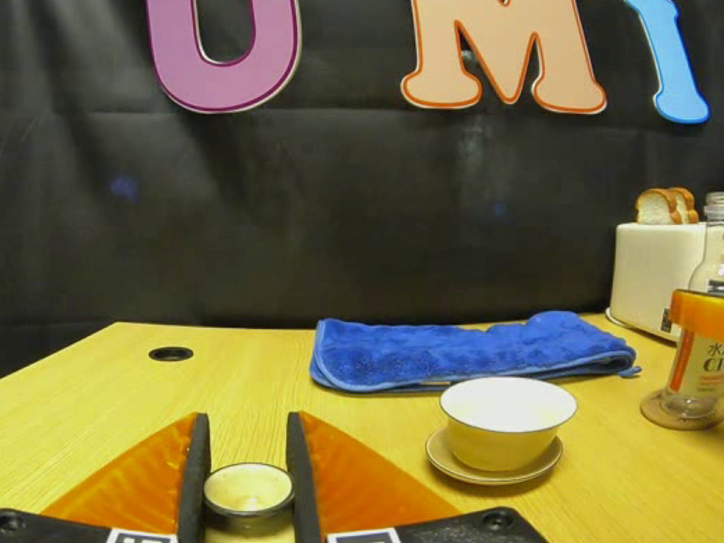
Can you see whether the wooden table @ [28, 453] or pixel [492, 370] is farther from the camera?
Pixel [492, 370]
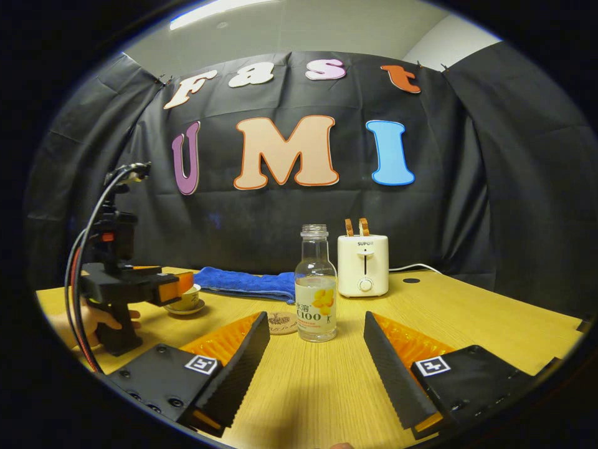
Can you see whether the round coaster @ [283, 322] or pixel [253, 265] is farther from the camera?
Pixel [253, 265]
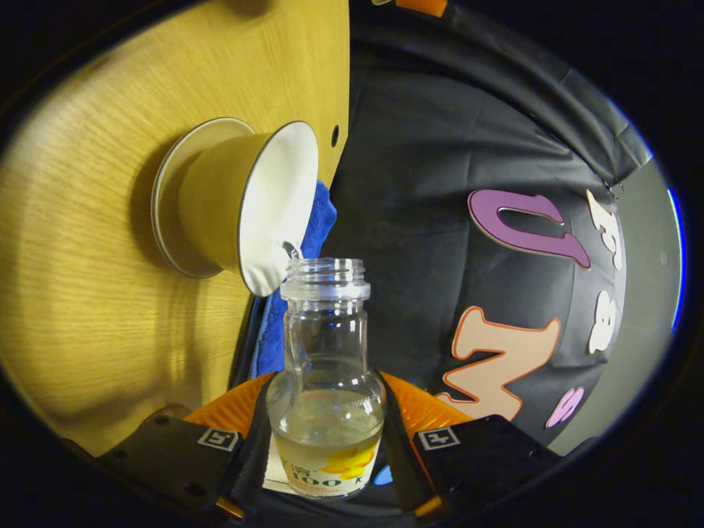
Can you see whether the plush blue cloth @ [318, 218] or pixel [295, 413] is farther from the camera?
The plush blue cloth @ [318, 218]
